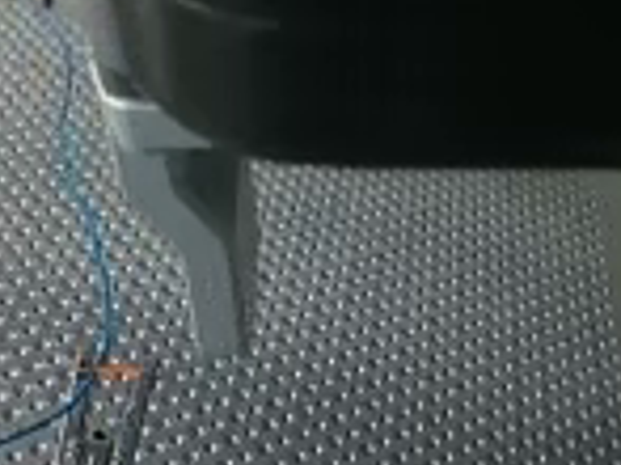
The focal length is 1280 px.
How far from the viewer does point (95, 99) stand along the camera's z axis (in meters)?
0.99

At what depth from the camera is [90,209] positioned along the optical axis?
878mm

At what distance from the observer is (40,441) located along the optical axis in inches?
27.51

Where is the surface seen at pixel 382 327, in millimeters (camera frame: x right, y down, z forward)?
(48, 63, 849)

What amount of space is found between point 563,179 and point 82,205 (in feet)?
1.36

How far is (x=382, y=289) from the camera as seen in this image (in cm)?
88.4

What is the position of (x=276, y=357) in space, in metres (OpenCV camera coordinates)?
(-0.021, 0.078, 0.800)

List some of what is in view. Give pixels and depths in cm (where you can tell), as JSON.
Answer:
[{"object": "blue cable", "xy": [95, 238]}, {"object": "clip", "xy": [107, 374], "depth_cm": 53.2}]

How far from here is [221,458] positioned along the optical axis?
720 mm

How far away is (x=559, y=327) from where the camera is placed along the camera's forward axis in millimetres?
898

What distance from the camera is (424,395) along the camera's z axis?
804 mm

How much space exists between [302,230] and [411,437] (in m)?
0.20

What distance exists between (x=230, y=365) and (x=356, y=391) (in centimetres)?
8.0

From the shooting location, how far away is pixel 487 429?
794 mm
